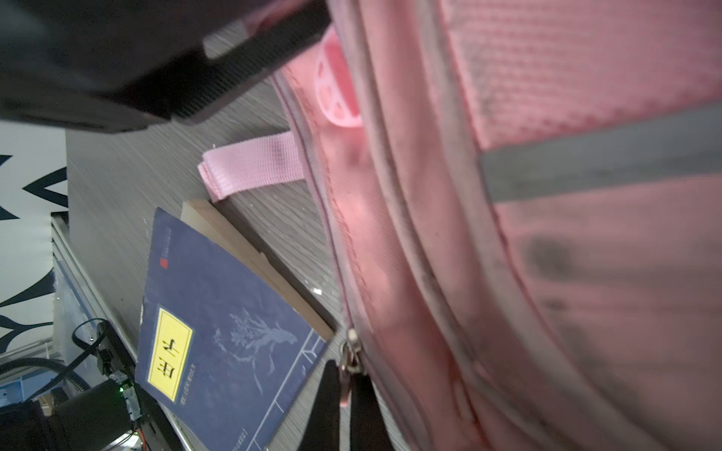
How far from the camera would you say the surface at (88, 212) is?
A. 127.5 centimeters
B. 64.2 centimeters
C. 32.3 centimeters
C

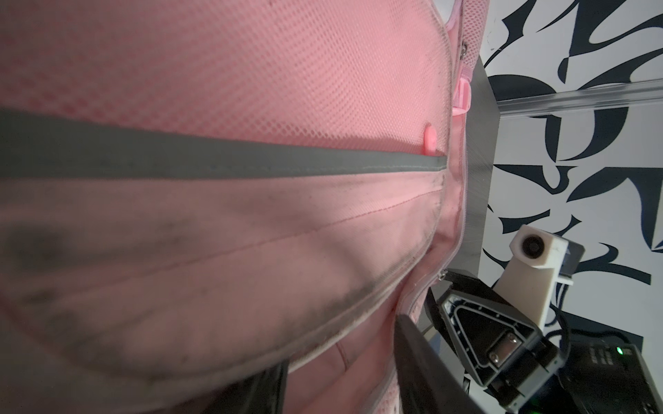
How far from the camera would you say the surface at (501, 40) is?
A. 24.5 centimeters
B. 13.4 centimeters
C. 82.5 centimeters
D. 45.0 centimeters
D

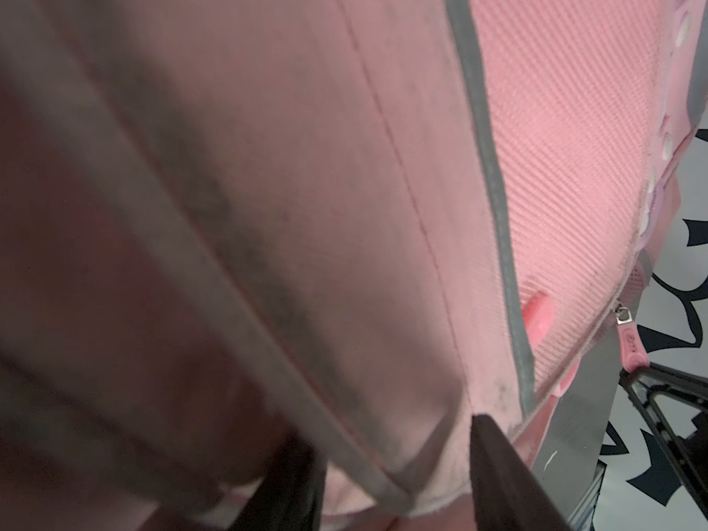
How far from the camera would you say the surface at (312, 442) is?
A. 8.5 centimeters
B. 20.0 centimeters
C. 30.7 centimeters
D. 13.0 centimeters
A

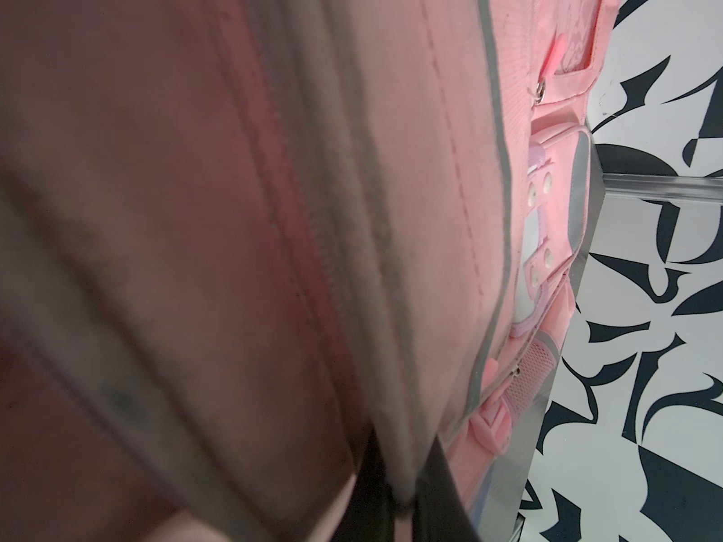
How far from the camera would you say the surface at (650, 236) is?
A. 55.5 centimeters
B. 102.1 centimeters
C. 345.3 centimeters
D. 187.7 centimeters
A

